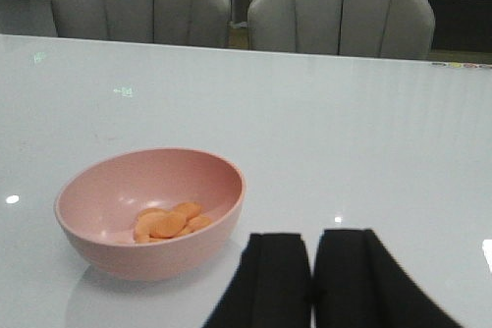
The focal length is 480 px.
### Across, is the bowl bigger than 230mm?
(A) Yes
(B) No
B

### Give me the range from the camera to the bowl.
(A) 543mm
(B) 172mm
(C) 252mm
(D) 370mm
D

